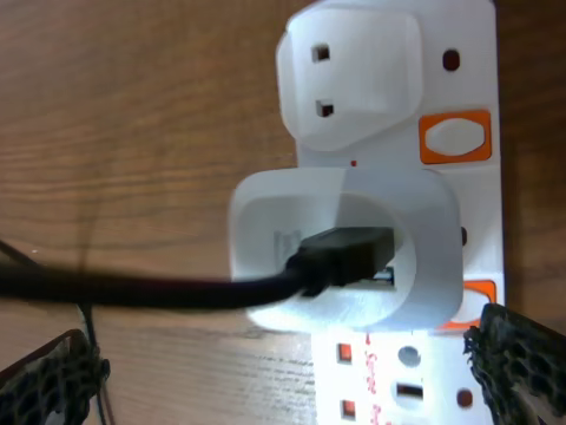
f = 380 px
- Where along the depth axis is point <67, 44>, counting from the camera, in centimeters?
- ~21.3 cm.
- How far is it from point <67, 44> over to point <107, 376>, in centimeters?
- ~19.7 cm.
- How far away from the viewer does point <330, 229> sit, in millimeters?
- ~101 mm.
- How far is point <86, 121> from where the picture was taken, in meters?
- ~0.215 m.
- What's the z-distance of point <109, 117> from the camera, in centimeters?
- ~20.7 cm.
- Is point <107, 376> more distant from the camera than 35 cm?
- No.
